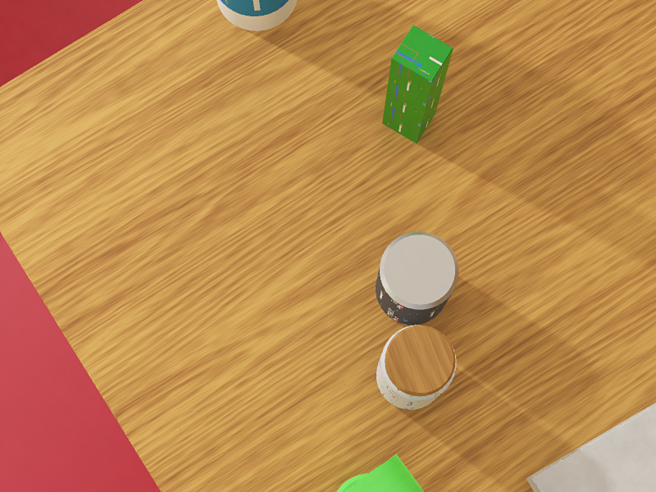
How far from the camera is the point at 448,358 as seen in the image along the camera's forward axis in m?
1.081

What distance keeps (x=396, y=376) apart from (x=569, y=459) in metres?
0.216

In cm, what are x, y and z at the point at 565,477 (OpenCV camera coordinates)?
(22.7, 22.2, 116.9)

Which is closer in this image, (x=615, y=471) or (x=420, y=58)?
(x=420, y=58)

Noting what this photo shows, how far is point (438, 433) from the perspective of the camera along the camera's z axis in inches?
47.67

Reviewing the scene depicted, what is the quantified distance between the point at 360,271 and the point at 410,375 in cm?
19.2

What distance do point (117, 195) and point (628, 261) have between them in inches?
20.81

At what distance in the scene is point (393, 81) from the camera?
1.140 metres

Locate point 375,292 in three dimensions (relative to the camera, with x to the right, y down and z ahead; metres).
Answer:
(0.048, 0.047, 1.231)

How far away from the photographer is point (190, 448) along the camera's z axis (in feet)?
3.963

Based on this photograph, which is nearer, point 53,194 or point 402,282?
point 402,282

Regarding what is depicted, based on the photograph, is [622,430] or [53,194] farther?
[53,194]

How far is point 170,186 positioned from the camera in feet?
4.142

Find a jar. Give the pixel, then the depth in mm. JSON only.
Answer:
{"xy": [416, 366], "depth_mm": 1080}

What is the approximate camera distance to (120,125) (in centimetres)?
127.6

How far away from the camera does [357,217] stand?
125.6 centimetres

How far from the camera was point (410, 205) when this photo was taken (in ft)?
4.129

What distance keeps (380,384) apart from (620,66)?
428mm
